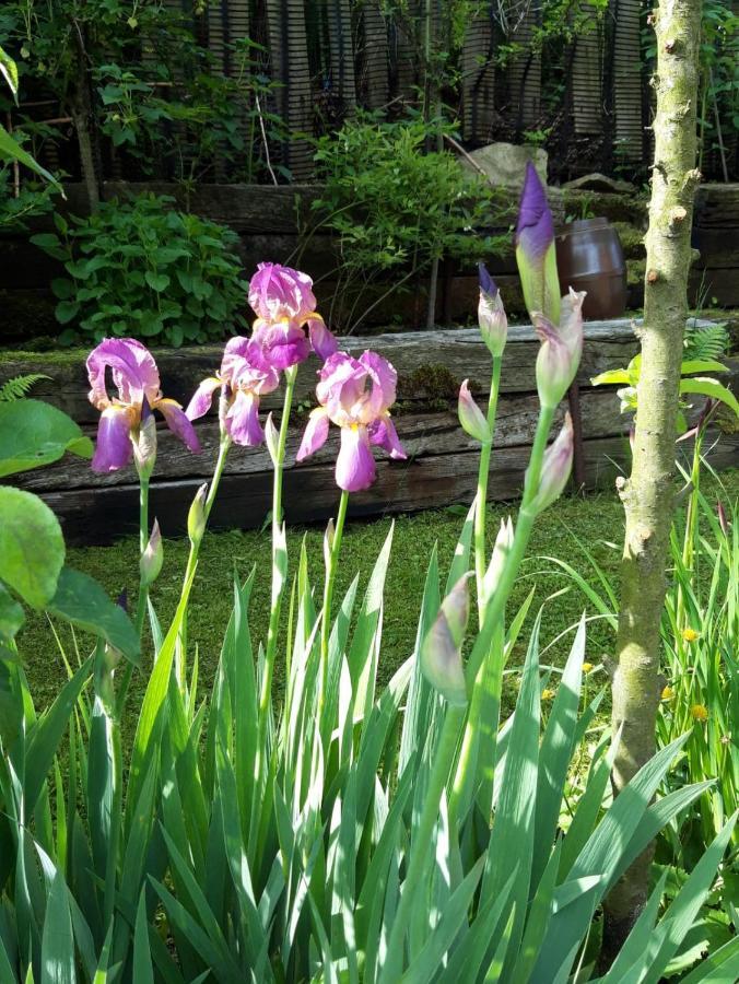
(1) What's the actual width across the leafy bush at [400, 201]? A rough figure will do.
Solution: about 0.7 m
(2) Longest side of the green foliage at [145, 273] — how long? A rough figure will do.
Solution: about 0.6 m
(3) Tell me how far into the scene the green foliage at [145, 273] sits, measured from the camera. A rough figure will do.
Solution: about 4.0 m
